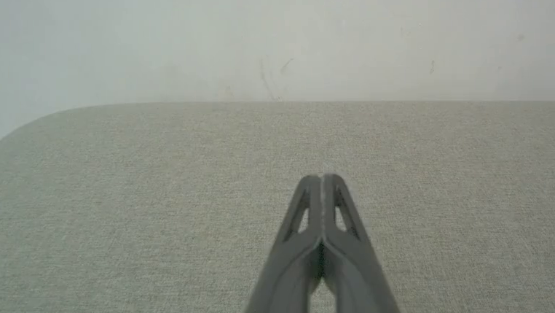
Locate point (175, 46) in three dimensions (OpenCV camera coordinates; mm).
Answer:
(-157, -171, 572)

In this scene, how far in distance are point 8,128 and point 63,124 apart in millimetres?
333

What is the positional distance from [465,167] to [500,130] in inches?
2.94

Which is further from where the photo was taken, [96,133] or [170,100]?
[170,100]

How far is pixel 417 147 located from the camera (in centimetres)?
30.9

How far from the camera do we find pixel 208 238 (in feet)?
0.880

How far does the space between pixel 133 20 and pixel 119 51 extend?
6.2cm

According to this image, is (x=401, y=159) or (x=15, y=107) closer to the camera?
(x=401, y=159)

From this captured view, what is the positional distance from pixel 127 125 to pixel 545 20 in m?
0.579

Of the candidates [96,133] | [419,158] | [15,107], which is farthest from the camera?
[15,107]

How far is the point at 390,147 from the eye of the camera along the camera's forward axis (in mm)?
315

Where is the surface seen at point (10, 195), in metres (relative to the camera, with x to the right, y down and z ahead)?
(-0.234, 0.034, 0.349)

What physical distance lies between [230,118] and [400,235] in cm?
23.8

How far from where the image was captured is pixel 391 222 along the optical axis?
0.244 metres

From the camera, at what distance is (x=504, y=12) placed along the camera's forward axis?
0.459 m

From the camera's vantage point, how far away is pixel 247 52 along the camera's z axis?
559 millimetres

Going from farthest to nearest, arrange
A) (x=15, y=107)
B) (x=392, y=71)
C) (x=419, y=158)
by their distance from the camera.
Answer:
(x=15, y=107) > (x=392, y=71) > (x=419, y=158)

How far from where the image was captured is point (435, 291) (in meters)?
0.201

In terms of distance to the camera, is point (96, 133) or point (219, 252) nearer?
point (219, 252)

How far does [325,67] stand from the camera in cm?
55.3

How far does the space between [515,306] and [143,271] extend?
0.229 meters

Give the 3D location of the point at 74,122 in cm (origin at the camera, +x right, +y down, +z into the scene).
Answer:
(-23.6, -4.0, 45.4)

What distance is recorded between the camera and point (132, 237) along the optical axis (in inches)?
11.18
